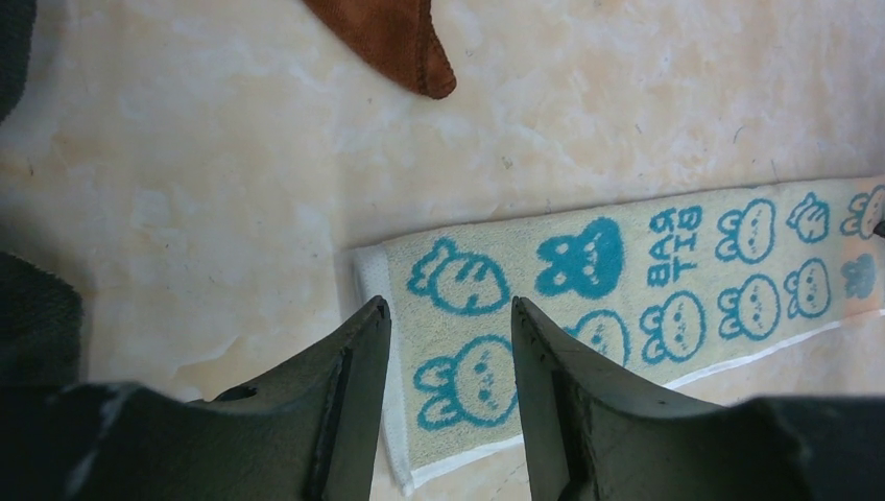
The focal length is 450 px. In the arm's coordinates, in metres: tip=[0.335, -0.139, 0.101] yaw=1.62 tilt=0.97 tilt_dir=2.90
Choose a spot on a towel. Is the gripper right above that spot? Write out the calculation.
Towel: pixel (690, 281)
Going straight down, the gripper lands at: (384, 296)
Gap right in the picture ≈ 0.223 m
Gap up in the picture ≈ 0.006 m
Picture right, in the arm's axes = (cos(yaw), sin(yaw)) = (cos(1.62), sin(1.62)) = (-0.049, 0.999)
Picture up, in the arm's axes = (-sin(yaw), cos(yaw)) = (-0.999, -0.049)
Move = gap right · picture right + gap up · picture up = 0.223 · (-0.049, 0.999) + 0.006 · (-0.999, -0.049) = (-0.017, 0.222) m
Target = tip + move = (0.335, -0.139) + (-0.017, 0.222) = (0.318, 0.083) m
Length of the move = √((-0.017)² + 0.222²) = 0.223 m
Lined up (within 0.02 m)? 0.223 ≥ 0.02, so no
